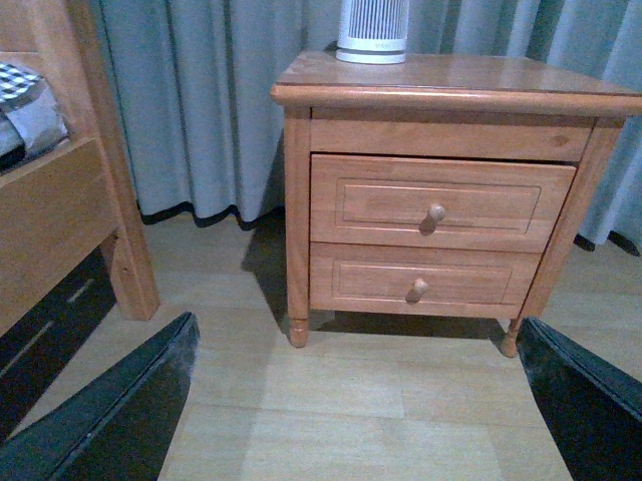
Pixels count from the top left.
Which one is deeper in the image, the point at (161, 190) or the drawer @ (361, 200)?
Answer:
the point at (161, 190)
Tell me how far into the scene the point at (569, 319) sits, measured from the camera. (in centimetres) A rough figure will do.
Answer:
83 centimetres
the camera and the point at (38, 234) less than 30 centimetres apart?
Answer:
no
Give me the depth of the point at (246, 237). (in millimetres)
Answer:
1112 millimetres
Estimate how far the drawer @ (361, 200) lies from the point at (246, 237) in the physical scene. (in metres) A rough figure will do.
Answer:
0.60 metres
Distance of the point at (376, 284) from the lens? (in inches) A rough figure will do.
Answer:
25 inches
